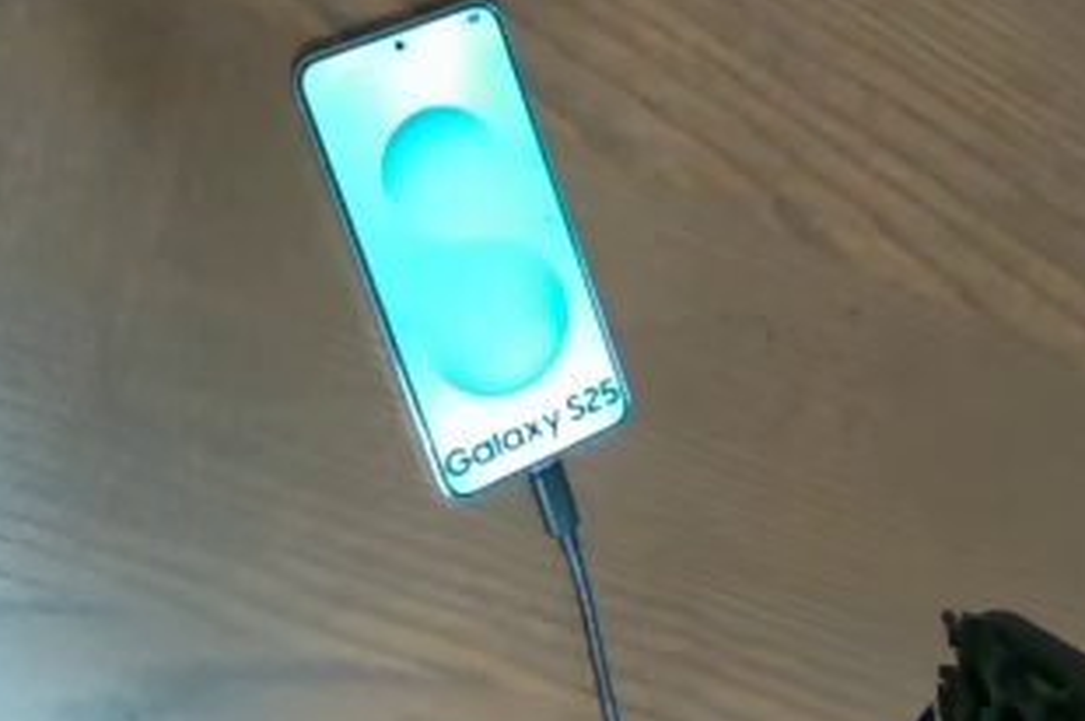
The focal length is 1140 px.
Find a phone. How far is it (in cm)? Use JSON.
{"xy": [411, 85], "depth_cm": 34.8}
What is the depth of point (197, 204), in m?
0.34
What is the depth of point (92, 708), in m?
0.33
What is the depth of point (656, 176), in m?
0.39
